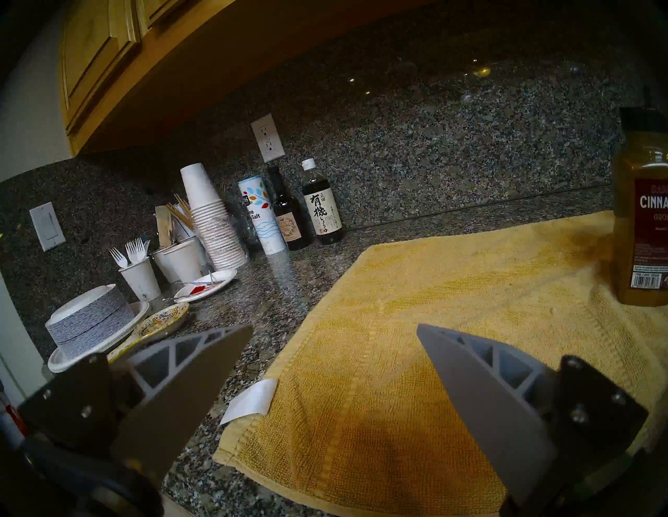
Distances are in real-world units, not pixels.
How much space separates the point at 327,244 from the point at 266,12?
475mm

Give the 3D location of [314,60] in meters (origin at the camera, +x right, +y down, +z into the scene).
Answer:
(-0.044, -0.462, 0.537)

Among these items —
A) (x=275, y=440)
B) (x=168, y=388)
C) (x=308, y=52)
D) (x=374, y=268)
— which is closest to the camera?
(x=168, y=388)

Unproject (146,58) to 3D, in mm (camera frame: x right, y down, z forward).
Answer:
(-345, -372, 366)

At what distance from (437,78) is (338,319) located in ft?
1.74

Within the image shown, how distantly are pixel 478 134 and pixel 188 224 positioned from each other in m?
0.78

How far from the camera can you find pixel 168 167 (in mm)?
796

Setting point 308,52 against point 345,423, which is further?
point 308,52

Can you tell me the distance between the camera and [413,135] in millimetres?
543

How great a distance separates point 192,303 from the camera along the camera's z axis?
1.714 feet

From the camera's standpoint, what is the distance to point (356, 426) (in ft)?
0.55

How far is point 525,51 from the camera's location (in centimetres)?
39.3

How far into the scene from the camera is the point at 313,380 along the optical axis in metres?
0.22

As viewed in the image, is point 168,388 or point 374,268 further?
point 374,268

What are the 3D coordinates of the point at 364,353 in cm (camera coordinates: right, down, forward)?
(3.0, 8.9, 23.5)

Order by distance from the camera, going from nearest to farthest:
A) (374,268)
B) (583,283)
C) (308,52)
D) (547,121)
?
(583,283) → (374,268) → (547,121) → (308,52)

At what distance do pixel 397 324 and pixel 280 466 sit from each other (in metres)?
0.16

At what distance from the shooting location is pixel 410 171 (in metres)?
0.58

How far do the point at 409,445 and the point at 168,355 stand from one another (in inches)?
5.83

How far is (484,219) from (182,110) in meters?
0.80

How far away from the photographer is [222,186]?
759 millimetres

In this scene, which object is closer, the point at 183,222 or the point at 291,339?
the point at 291,339

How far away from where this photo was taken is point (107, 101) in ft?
1.43
